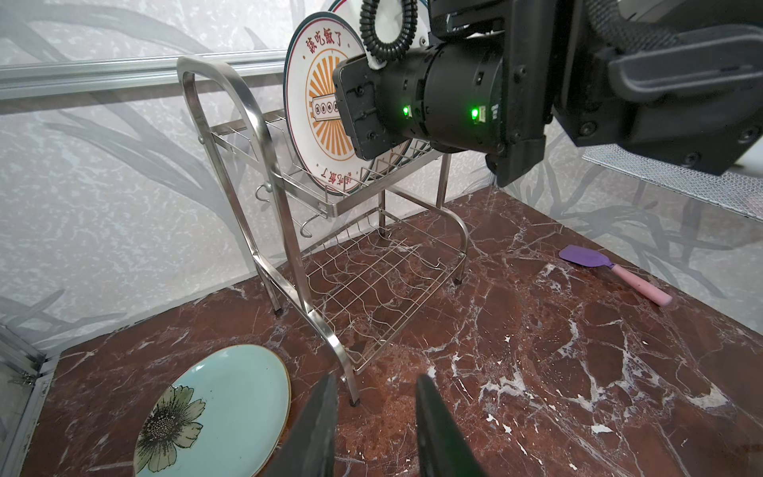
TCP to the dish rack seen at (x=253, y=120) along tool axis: 17 cm.
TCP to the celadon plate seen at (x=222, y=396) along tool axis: 21 cm.
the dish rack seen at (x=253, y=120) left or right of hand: Left.
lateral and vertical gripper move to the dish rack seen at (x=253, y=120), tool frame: 10 cm left and 7 cm up.
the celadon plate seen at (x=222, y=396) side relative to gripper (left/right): Left.
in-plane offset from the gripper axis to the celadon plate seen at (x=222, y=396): 24 cm left and 30 cm down.
